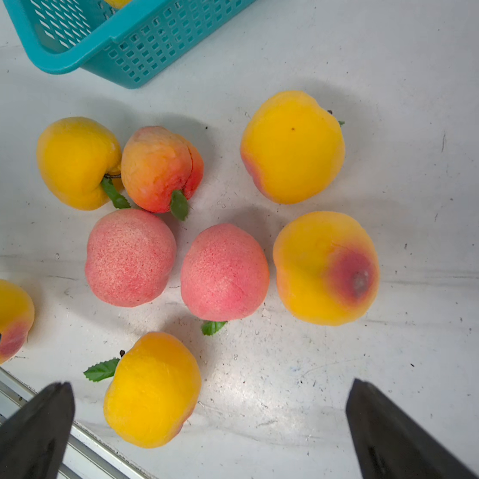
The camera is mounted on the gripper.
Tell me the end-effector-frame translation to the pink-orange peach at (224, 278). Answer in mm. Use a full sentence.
Using the gripper's own axes, the move from the fingertips to the pink-orange peach at (224, 278) is 9 millimetres to the right, 31 millimetres down and 109 millimetres forward.
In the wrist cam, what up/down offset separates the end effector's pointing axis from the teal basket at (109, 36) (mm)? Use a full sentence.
The gripper's vertical error to the teal basket at (109, 36), expressed in its own frame, is 113 millimetres up.
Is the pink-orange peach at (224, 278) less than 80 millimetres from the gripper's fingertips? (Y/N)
N
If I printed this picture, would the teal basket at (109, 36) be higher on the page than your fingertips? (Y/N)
Y.
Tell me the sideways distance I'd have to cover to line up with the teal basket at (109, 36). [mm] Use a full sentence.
I need to move sideways to line up with the teal basket at (109, 36), and the move is 71 millimetres to the left.
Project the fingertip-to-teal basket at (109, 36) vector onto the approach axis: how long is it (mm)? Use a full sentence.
Looking down the gripper's axis, the fingertips are behind the teal basket at (109, 36) by 174 millimetres.
